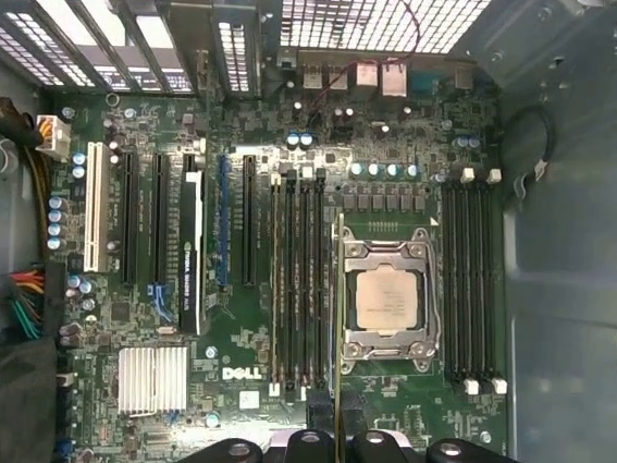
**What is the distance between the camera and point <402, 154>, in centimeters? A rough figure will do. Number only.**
32

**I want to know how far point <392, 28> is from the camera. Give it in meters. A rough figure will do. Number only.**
0.26

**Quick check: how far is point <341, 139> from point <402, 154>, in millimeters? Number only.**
46

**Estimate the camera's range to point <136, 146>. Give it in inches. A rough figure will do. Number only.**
12

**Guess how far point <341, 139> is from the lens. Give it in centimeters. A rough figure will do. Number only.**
31

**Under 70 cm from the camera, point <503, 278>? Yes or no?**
Yes.

